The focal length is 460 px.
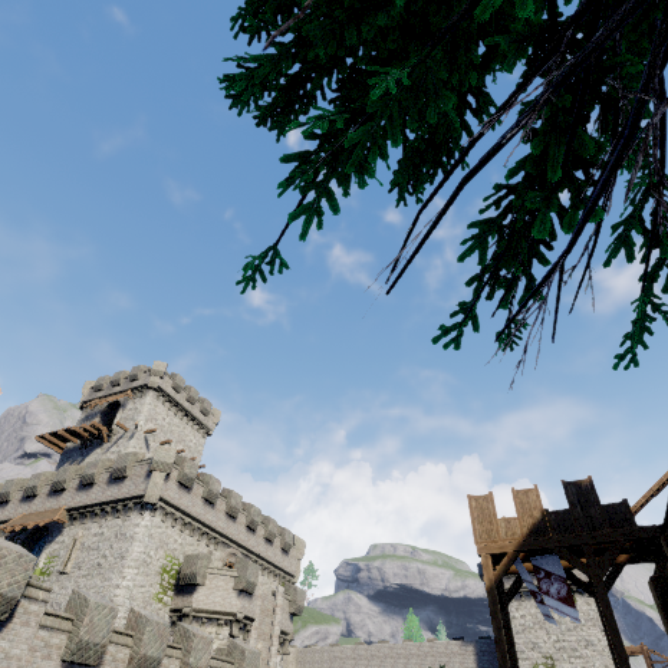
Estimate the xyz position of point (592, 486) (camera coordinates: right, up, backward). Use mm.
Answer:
(10520, -6191, -18289)

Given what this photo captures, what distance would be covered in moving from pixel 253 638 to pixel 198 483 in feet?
36.8

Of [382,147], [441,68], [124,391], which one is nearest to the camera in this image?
[382,147]

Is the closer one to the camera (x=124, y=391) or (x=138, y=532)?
(x=138, y=532)

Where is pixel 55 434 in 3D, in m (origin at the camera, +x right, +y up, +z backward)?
(-28.63, -10.38, -47.67)

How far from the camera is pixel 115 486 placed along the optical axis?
32.6 meters

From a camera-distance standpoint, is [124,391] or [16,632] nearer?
[16,632]

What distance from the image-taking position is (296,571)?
44103mm

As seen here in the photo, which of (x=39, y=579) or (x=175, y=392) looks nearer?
(x=39, y=579)

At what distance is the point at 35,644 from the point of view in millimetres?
14755

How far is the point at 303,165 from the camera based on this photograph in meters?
2.23

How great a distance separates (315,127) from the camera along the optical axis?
219 cm

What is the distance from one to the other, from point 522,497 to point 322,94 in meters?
19.7

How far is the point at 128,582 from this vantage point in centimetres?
2765

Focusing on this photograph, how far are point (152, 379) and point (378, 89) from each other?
50.9 metres

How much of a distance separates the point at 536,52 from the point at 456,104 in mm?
912

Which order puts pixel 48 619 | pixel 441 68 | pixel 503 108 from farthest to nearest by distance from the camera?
pixel 48 619 > pixel 441 68 > pixel 503 108

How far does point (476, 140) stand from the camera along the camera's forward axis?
2.26 m

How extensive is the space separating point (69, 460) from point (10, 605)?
3704cm

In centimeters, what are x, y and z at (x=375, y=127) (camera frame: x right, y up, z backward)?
(21, 102, -230)

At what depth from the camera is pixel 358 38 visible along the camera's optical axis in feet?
10.0

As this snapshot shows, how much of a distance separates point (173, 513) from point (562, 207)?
114 feet

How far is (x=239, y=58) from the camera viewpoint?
123 inches
